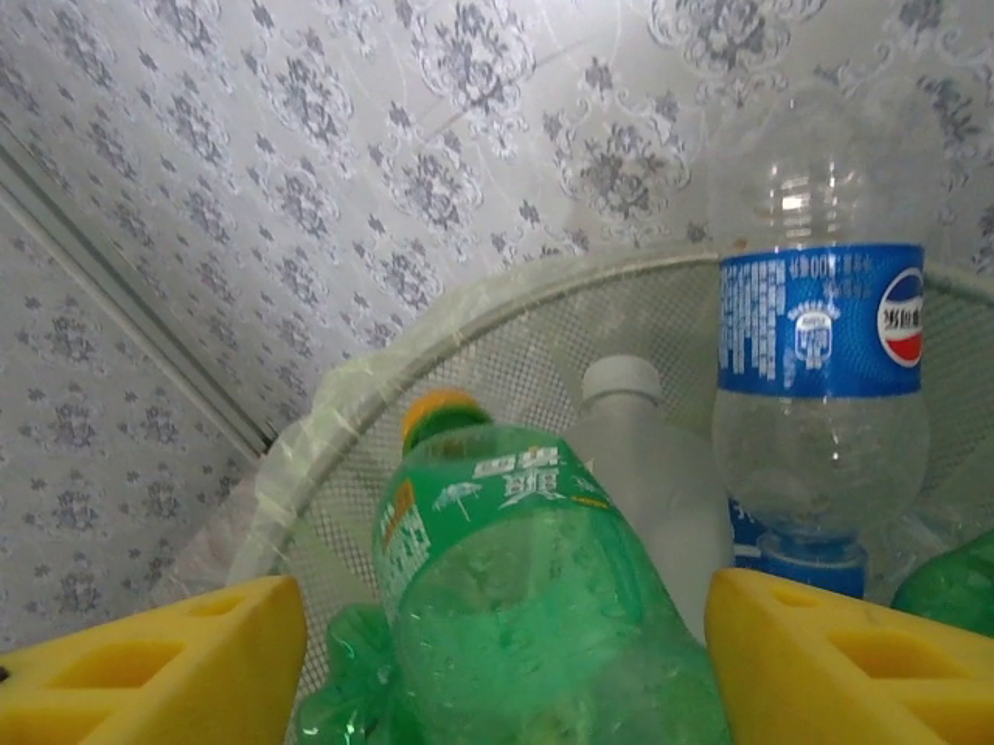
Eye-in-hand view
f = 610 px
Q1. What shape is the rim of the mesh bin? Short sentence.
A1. The rim is round.

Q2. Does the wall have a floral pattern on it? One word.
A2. Yes

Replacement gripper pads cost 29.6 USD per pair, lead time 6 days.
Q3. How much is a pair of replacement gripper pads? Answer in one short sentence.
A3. A pair costs 29.6 USD.

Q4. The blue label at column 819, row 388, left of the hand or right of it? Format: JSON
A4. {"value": "right"}

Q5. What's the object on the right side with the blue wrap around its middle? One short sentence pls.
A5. It's a clear plastic bottle, upside down, with a Pepsi-style label.

